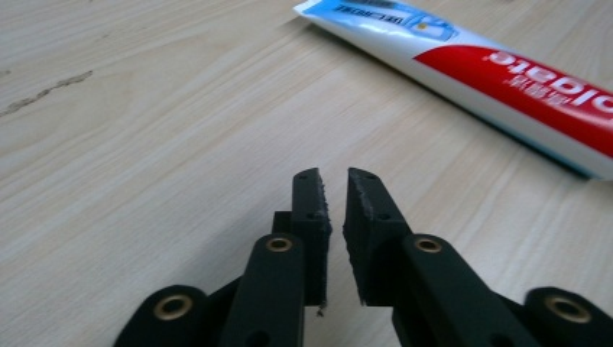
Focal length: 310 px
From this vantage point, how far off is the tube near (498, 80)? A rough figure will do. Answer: 15 cm
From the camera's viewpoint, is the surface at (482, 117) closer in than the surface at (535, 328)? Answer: No
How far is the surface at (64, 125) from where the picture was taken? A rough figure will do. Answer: 14 cm
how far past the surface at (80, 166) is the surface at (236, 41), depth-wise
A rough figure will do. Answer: 5 cm
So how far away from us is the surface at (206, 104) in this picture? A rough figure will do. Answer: 16 cm
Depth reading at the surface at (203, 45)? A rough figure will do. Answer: 18 cm
